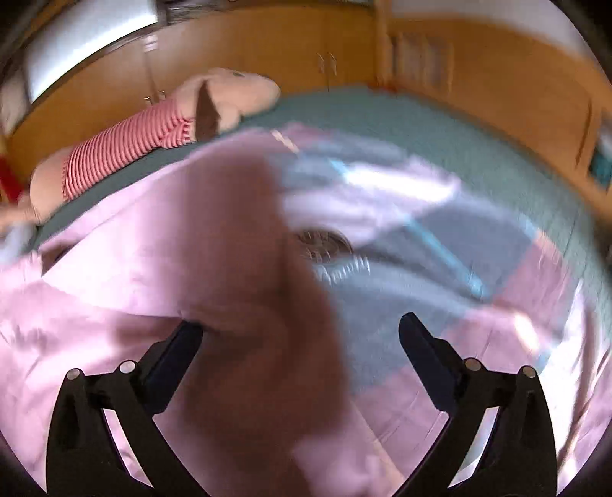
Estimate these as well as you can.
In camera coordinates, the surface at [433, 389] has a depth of 66 millimeters.
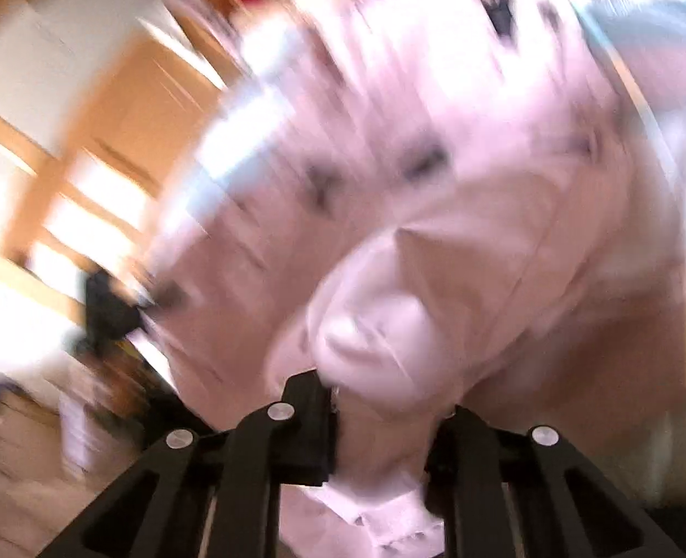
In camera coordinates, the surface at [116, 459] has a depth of 293 millimeters.
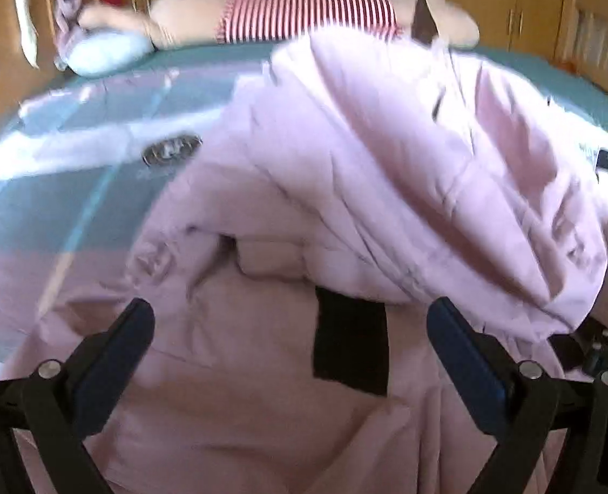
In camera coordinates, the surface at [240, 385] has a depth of 142 millimeters.
